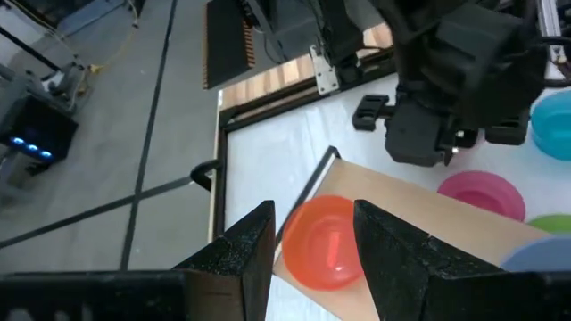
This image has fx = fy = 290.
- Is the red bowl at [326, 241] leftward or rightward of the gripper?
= right
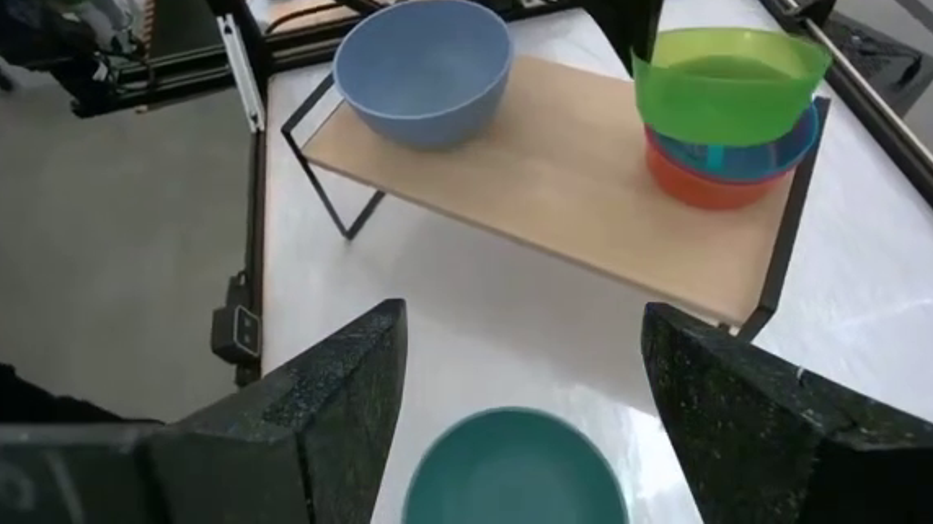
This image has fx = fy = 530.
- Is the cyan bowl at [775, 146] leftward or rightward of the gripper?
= right
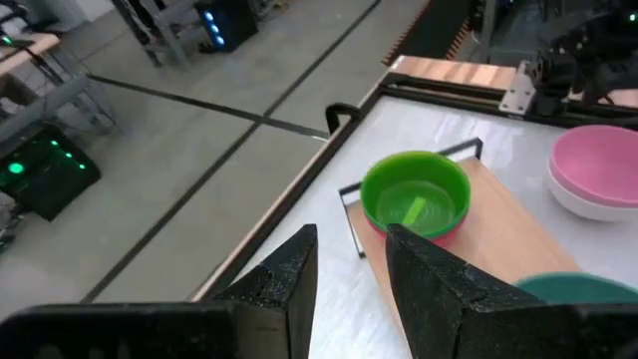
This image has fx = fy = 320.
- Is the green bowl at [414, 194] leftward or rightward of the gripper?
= right
